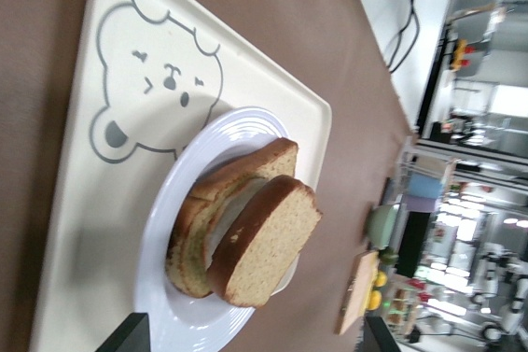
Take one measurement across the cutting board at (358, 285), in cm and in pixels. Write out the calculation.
Real span ≈ 24.6 cm
Opposite edges: (347, 329), (368, 252)
Apparent span = √((368 − 347)² + (329 − 252)²) = 80 px
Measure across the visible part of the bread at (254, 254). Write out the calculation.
Real span ≈ 10.0 cm
Opposite edges: (224, 300), (302, 183)
Apparent span = √((302 − 224)² + (300 − 183)²) = 141 px
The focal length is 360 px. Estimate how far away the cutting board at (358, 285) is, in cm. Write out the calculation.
Depth = focal length × real span ÷ apparent span = 360 × 24.6 ÷ 80 = 110.7 cm
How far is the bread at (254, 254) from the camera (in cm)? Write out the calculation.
Depth = focal length × real span ÷ apparent span = 360 × 10.0 ÷ 141 = 25.5 cm
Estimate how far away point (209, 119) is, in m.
0.293
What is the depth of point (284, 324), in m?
0.597
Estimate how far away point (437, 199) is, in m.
1.224
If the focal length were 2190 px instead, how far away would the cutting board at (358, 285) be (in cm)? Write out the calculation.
Depth = focal length × real span ÷ apparent span = 2190 × 24.6 ÷ 80 = 673.4 cm
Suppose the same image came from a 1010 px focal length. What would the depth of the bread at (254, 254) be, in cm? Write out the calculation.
Depth = focal length × real span ÷ apparent span = 1010 × 10.0 ÷ 141 = 71.6 cm
